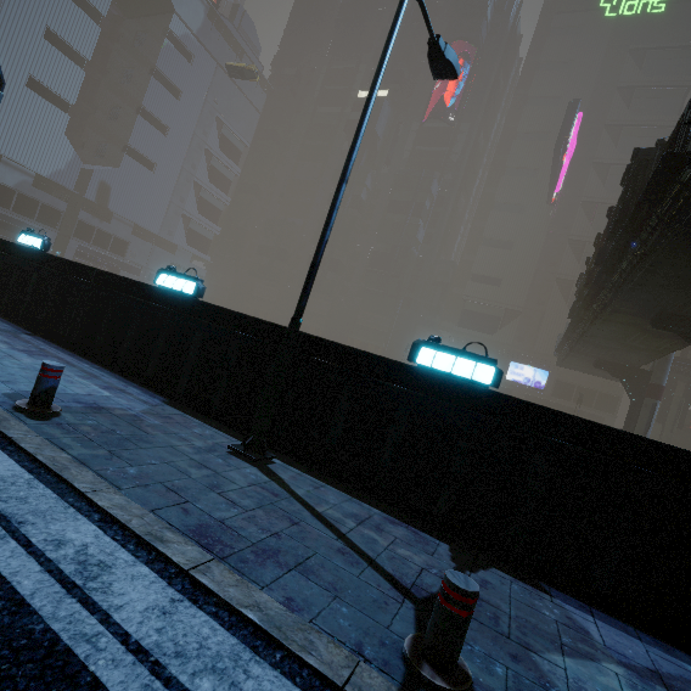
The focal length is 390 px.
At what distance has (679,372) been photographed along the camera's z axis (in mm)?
38492

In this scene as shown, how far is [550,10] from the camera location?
6795 centimetres

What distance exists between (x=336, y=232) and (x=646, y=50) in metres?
52.7

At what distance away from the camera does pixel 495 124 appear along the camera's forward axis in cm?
7913

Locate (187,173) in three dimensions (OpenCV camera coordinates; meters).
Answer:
(-26.49, -28.91, 65.66)

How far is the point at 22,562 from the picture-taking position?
2.27 meters

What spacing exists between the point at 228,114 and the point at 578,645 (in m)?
82.5

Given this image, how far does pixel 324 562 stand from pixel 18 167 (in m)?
61.9

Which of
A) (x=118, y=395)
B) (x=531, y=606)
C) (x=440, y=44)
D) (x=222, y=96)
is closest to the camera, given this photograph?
(x=531, y=606)

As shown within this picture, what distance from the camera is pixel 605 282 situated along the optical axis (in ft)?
57.7

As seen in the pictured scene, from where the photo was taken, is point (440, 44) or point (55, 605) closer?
point (55, 605)

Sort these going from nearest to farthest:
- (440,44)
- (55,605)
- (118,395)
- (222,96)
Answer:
1. (55,605)
2. (118,395)
3. (440,44)
4. (222,96)

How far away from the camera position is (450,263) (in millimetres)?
66968

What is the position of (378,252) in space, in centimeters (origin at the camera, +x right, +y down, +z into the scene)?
(563, -1565, 6588)

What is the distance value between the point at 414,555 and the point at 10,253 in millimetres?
13083

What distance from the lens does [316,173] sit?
256 feet

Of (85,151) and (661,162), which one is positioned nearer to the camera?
(661,162)

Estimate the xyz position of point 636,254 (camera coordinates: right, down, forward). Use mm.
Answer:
(10050, -3121, 13577)

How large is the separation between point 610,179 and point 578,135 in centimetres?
850

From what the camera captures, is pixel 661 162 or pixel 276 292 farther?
pixel 276 292

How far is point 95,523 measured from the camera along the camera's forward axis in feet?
9.57

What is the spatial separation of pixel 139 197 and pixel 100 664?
69.5m

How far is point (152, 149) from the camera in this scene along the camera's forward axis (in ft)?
195
